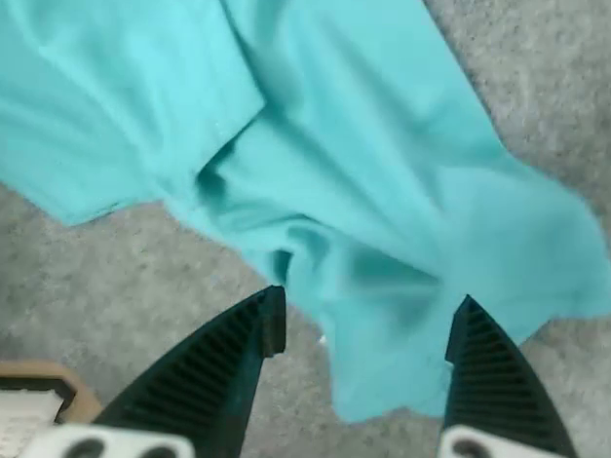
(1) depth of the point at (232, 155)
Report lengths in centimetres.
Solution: Approximately 19.5 centimetres
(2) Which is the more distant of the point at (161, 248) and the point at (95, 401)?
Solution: The point at (95, 401)
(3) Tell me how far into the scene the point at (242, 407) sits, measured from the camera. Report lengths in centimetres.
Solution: Approximately 10.0 centimetres
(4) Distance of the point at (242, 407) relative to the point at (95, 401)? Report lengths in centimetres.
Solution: Approximately 20.0 centimetres
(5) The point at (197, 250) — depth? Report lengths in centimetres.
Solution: Approximately 21.6 centimetres
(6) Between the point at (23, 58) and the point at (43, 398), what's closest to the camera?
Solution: The point at (23, 58)
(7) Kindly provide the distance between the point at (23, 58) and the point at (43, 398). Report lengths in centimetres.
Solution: Approximately 18.0 centimetres
